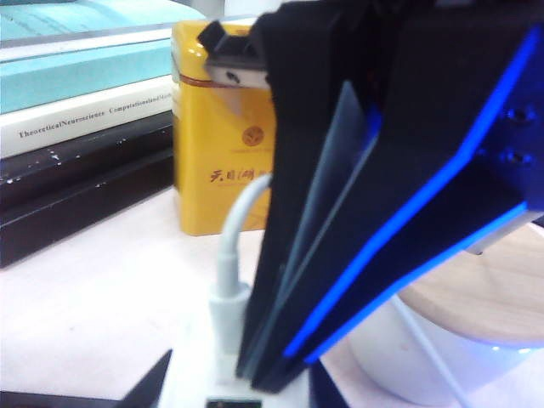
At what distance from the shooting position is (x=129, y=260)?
256mm

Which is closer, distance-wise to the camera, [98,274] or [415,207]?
[415,207]

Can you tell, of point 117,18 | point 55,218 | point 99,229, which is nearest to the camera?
point 55,218

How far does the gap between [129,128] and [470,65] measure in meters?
0.274

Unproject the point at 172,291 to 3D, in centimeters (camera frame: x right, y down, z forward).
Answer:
(-6.6, 5.4, 24.2)

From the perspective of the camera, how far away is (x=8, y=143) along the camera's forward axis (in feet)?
0.782

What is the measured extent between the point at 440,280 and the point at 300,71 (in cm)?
12.0

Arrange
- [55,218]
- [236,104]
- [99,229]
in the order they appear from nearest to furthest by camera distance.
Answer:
[236,104]
[55,218]
[99,229]

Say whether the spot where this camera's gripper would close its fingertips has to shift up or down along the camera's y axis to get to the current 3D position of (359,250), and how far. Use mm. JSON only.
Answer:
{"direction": "up", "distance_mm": 29}

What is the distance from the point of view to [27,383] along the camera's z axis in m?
0.186

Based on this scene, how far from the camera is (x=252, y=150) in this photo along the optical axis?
252mm

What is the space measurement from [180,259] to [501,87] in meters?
0.231

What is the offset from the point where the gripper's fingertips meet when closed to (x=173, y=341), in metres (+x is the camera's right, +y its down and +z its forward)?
(-0.050, 0.038, 0.121)

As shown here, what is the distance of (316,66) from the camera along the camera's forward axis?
0.088m

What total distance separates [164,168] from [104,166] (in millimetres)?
49

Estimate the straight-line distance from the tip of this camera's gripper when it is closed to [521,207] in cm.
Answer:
8.0

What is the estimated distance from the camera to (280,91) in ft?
0.314

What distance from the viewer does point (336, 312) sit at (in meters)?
0.088

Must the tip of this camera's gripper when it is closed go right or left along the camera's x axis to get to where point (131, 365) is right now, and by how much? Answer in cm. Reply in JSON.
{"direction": "left", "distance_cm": 6.8}

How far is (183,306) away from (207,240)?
0.198 feet

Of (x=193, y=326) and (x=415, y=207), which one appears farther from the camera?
(x=193, y=326)

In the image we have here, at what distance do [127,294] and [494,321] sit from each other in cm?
19.5

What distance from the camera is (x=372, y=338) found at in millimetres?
197

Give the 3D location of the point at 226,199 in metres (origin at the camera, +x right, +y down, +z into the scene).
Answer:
(-0.037, -0.004, 0.272)

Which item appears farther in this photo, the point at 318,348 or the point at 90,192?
the point at 90,192

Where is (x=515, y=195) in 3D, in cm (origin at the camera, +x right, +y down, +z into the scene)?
(6.0, -0.3, 9.8)

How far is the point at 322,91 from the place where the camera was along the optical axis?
88 millimetres
